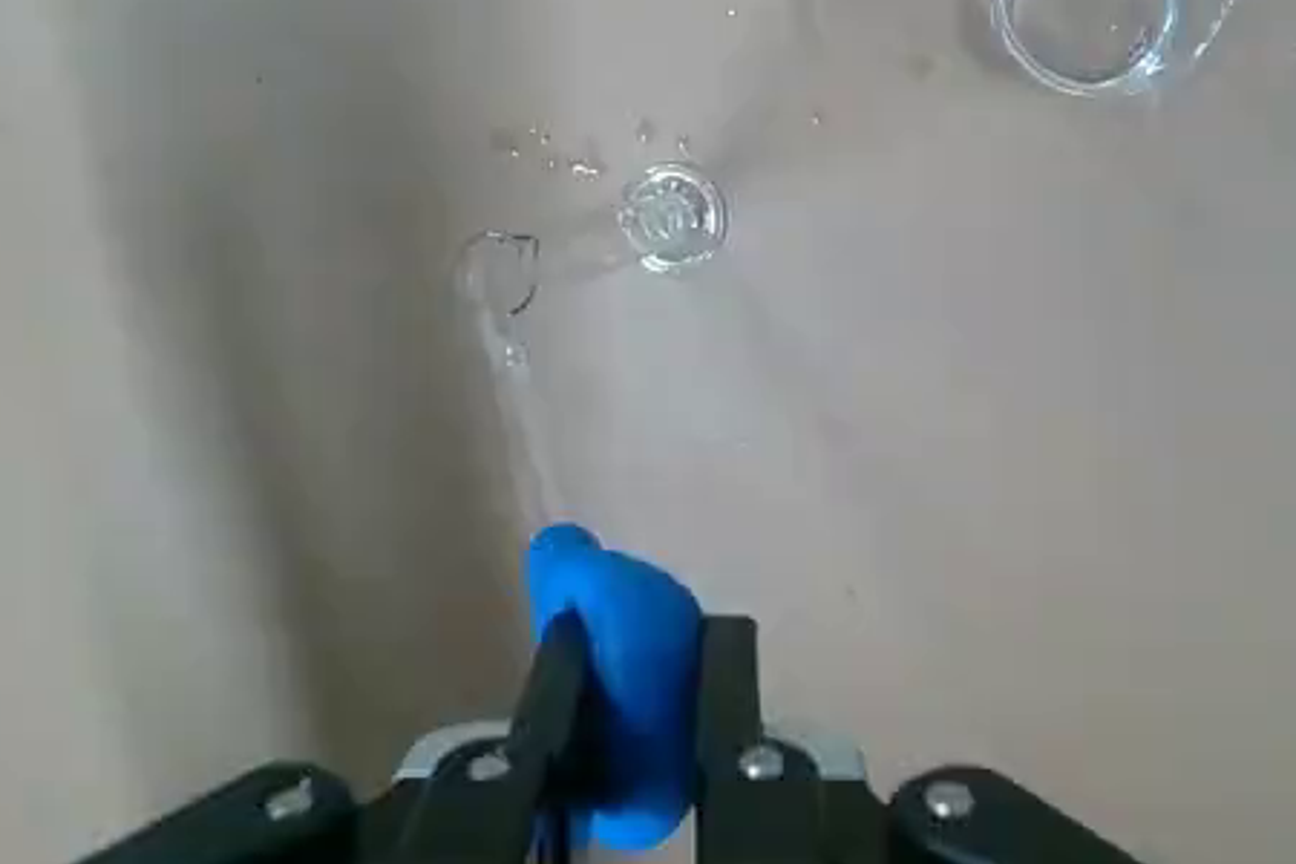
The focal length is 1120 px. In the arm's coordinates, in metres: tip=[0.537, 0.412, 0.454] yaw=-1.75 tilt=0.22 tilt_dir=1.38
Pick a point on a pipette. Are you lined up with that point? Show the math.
Pipette: pixel (606, 635)
Going straight down, the gripper lands at: (657, 669)
Gap right in the image ~ -0.002 m
Gap up in the image ~ 0.011 m
Image right, in the arm's axes = (cos(yaw), sin(yaw)) = (cos(-1.75), sin(-1.75)) = (-0.178, -0.984)
Image up, in the arm's axes = (-sin(yaw), cos(yaw)) = (0.984, -0.178)
Move = gap right * image right + gap up * image up = -0.002 * (-0.178, -0.984) + 0.011 * (0.984, -0.178) = (0.011, 0.000) m
New position = tip + move = (0.537, 0.412) + (0.011, 0.000) = (0.548, 0.412) m
Distance to move = sqrt(0.011**2 + 0.000**2) = 0.011 m
Lined up (within 0.02 m)? 0.011 < 0.02, so yes
